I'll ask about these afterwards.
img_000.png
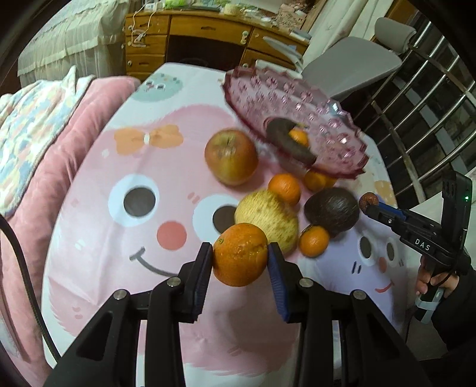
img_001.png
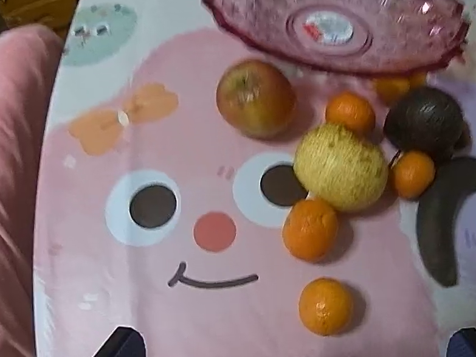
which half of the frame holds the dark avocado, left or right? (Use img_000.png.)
right
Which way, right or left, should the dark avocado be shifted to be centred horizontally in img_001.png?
left
